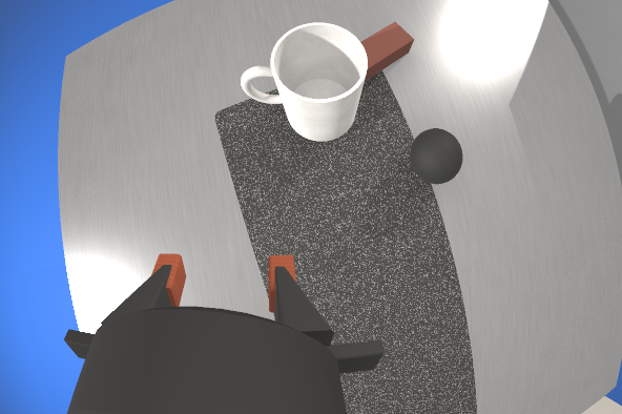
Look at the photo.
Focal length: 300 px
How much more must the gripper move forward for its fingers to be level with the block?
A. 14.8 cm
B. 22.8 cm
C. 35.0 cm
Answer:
B
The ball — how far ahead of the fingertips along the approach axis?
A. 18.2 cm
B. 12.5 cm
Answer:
B
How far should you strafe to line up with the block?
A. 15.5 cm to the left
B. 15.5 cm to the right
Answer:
B
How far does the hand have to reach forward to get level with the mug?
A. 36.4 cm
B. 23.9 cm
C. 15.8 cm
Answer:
B
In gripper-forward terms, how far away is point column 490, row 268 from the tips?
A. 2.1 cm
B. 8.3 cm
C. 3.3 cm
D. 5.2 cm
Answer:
B
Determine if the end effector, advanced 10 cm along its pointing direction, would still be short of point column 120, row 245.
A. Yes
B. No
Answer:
A
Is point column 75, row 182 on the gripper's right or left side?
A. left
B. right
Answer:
A
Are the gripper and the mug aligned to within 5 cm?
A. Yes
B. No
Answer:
B
